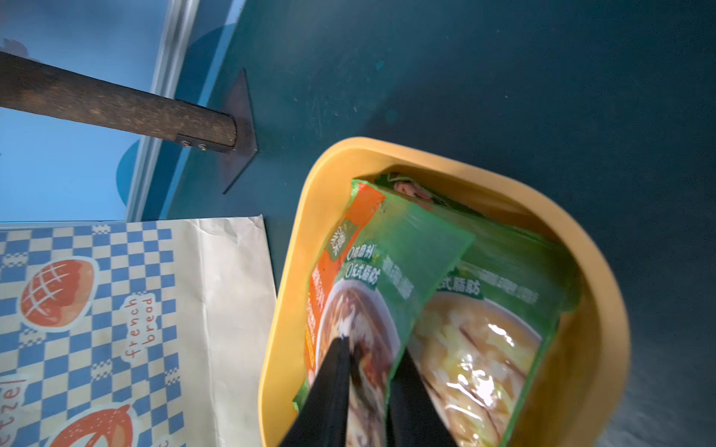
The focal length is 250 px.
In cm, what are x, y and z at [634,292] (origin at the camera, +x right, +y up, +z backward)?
(12.4, -3.3, -11.2)

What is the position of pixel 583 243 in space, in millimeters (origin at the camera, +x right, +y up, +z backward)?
(66, -8, -74)

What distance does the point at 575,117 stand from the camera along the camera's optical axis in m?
0.128

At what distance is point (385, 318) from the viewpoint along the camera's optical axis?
0.076 m

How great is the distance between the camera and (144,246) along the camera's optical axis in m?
0.248

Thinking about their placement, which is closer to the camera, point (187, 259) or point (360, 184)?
point (360, 184)

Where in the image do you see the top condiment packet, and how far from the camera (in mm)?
(387, 263), 88 mm

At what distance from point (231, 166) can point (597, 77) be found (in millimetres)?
446

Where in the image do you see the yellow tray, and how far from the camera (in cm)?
[295,271], 18.8 cm

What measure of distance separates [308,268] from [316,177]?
6.8 centimetres

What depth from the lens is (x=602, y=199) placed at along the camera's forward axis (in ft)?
0.393

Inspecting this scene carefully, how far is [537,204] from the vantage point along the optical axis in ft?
0.262

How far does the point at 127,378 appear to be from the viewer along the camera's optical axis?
207 millimetres

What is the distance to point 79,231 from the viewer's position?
22.2 cm

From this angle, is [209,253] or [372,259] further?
[209,253]

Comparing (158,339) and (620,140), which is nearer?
(620,140)

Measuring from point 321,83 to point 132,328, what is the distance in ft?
0.917

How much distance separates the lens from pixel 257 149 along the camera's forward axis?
0.364 metres

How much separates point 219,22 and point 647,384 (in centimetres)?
62.1
